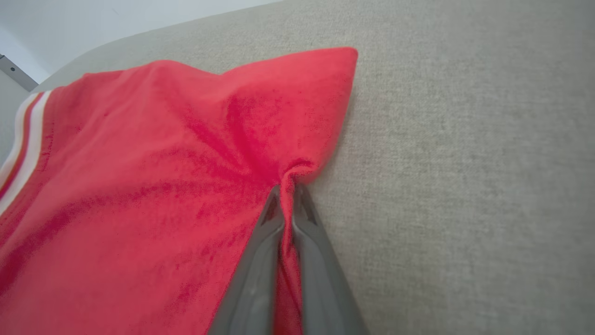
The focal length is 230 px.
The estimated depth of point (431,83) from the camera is 12.0 centimeters.
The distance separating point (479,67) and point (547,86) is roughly 3.1 centimeters.
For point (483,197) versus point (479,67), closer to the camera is point (483,197).
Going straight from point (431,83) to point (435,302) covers 10.7 centimeters.
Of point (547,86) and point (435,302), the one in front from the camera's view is point (435,302).
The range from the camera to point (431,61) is 12.9 centimeters.
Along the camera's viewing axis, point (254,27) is 21.4 centimeters out.
